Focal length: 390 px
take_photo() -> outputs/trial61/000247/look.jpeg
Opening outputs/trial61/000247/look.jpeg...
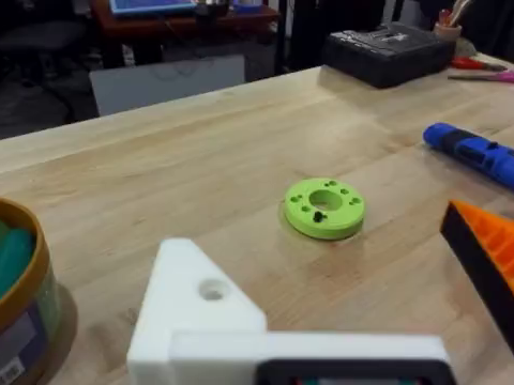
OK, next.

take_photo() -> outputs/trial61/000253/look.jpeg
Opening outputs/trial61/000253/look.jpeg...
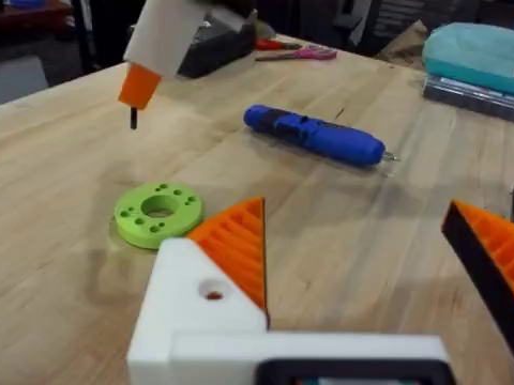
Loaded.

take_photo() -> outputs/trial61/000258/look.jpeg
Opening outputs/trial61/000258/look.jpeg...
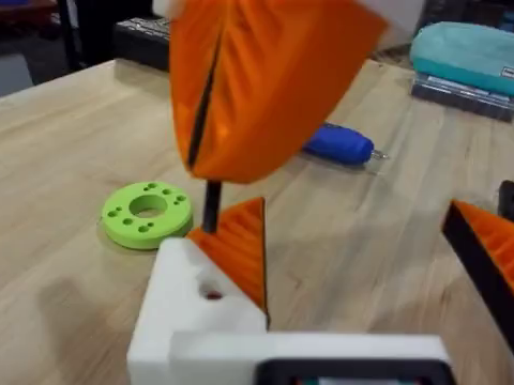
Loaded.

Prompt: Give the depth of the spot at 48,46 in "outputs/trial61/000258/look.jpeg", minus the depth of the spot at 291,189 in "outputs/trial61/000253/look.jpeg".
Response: 2.794 meters

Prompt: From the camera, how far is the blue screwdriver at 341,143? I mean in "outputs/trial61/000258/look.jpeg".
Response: about 0.514 meters

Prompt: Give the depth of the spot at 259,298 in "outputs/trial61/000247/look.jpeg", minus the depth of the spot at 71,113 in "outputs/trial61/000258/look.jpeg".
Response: -0.228 meters

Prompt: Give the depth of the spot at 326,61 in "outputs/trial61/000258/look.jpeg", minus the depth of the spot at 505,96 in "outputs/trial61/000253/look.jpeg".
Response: -0.629 meters

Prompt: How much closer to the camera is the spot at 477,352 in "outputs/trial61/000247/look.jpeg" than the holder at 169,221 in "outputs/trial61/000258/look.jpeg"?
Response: 0.073 meters

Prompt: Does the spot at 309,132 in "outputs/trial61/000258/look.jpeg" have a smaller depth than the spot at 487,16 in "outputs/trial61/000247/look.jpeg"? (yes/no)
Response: yes

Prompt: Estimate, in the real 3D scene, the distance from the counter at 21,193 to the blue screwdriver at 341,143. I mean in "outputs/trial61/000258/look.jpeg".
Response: about 0.381 meters

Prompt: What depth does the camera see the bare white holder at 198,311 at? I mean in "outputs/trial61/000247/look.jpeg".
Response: about 0.148 meters

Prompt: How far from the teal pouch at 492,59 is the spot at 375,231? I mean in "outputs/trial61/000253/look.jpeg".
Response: about 0.497 meters

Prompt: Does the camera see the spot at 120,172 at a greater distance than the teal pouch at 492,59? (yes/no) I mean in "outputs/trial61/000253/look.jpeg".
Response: no

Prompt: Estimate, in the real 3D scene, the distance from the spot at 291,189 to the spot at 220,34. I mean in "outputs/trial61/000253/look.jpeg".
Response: about 0.424 meters

